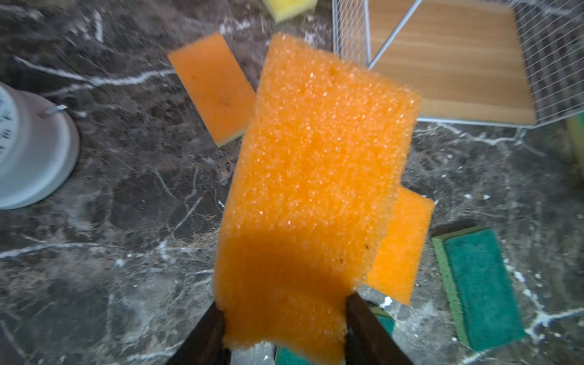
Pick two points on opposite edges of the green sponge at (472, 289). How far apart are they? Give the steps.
True size: about 7.3 cm
Opposite edges: (447, 296), (509, 279)
Size in pixels = sqrt((509 - 447)^2 + (296 - 279)^2) = 64 px
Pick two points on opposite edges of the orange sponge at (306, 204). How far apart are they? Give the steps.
True size: about 6.0 cm
Opposite edges: (232, 183), (386, 227)
Size in pixels = sqrt((386 - 232)^2 + (227 - 183)^2) = 160 px
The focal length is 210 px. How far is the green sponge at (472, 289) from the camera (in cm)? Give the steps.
Distance = focal length * true size / size in pixels = 210 * 7.3 / 64 = 24.0 cm
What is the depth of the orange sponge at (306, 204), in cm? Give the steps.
Distance = focal length * true size / size in pixels = 210 * 6.0 / 160 = 7.9 cm
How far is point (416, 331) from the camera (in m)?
0.24
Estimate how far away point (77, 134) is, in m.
0.23
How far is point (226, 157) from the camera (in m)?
0.24
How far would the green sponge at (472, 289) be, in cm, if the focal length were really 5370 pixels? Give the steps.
Distance = focal length * true size / size in pixels = 5370 * 7.3 / 64 = 612.5 cm
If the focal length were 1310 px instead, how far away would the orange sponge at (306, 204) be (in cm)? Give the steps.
Distance = focal length * true size / size in pixels = 1310 * 6.0 / 160 = 49.1 cm
